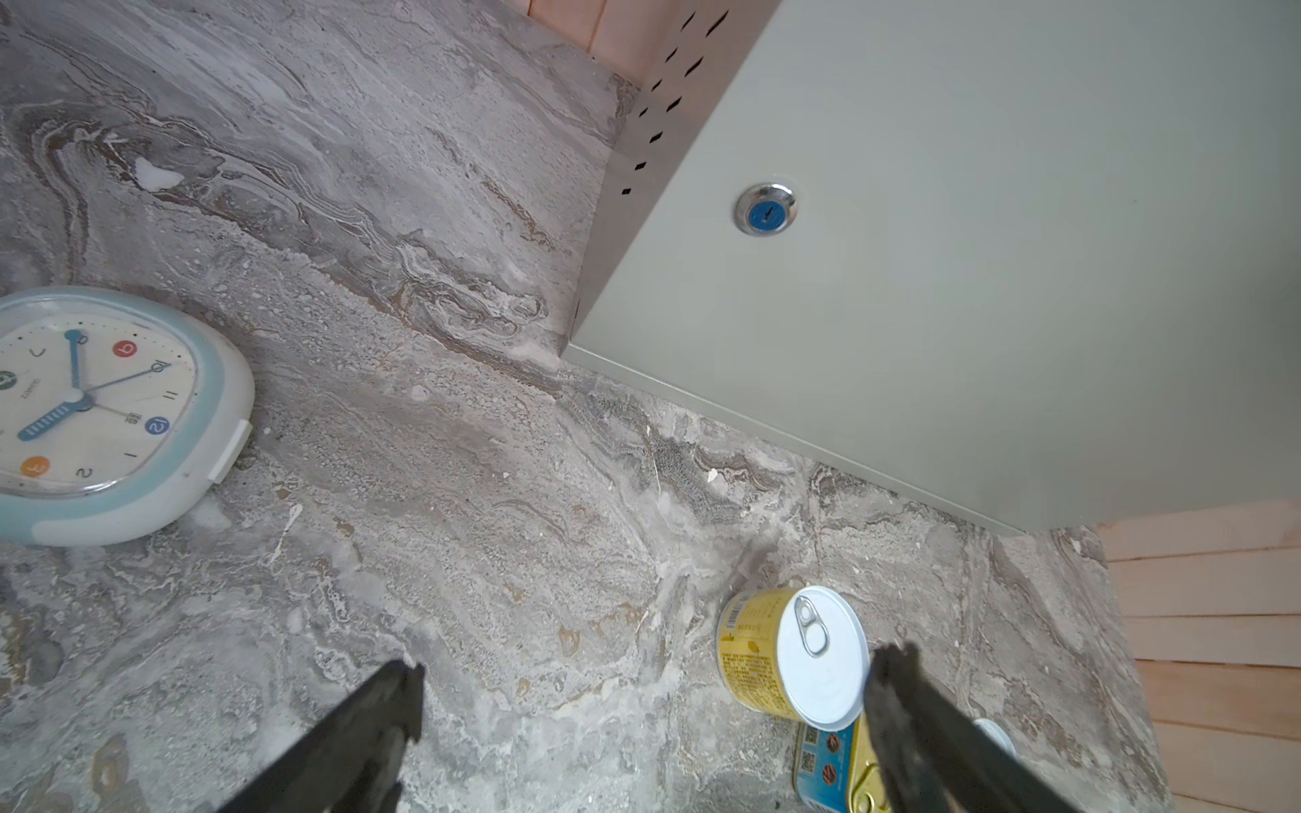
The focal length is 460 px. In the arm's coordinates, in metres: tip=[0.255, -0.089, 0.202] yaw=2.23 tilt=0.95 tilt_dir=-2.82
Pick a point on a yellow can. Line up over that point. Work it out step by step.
Yellow can: pixel (793, 641)
Going straight down, the gripper lands at: (484, 653)
Gap right in the image: about 0.167 m
Gap up in the image: about 0.003 m
Image right, in the arm's axes = (cos(yaw), sin(yaw)) = (cos(2.23), sin(2.23)) = (-0.612, 0.790)
Image up, in the arm's axes = (-sin(yaw), cos(yaw)) = (-0.790, -0.612)
Move = gap right * image right + gap up * image up = 0.167 * (-0.612, 0.790) + 0.003 * (-0.790, -0.612) = (-0.105, 0.130) m
Target = tip + move = (0.255, -0.089) + (-0.105, 0.130) = (0.150, 0.041) m
Distance to move = sqrt((-0.105)^2 + 0.130^2) = 0.167 m
Lined up before the move (within 0.02 m)? 0.167 >= 0.02, so no
